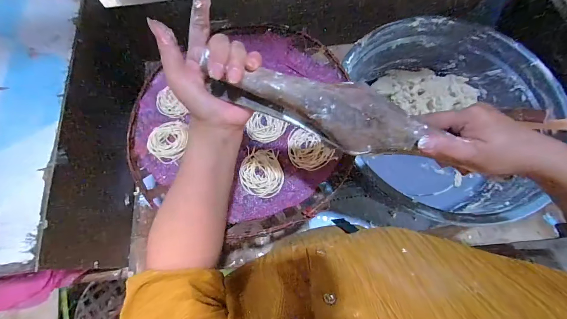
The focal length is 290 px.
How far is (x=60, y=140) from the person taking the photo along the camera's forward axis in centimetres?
45.3

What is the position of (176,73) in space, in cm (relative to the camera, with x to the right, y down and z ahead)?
(-10.2, -8.2, 27.4)

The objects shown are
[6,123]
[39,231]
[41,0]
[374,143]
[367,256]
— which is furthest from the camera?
[41,0]

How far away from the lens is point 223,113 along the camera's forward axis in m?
0.291

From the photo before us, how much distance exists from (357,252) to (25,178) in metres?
0.482

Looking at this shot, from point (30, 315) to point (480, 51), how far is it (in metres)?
1.693

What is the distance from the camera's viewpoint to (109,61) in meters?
0.552

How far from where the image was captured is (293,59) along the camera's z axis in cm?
52.0

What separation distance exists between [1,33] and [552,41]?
1.120 metres

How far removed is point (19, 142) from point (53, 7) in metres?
0.272

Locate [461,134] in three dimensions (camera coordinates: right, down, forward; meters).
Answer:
(0.176, -0.025, 0.285)

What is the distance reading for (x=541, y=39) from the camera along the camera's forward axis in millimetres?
667

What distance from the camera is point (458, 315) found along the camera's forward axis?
0.750 feet

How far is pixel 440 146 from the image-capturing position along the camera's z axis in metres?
0.276

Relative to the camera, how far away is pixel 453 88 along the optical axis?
622 mm

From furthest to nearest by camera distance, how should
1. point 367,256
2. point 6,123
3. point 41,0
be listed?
point 41,0
point 6,123
point 367,256

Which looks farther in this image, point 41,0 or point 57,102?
point 41,0

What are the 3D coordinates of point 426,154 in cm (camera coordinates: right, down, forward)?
(14.1, -0.5, 28.4)

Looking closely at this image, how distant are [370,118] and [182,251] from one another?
0.778 ft

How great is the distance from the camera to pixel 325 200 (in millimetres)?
432

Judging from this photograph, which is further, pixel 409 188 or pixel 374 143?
pixel 409 188

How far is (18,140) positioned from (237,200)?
35.2 centimetres
